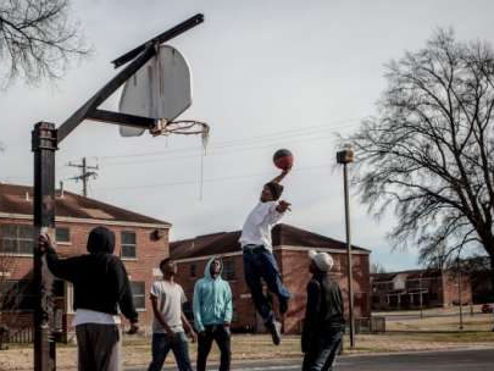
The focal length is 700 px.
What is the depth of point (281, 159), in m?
7.035
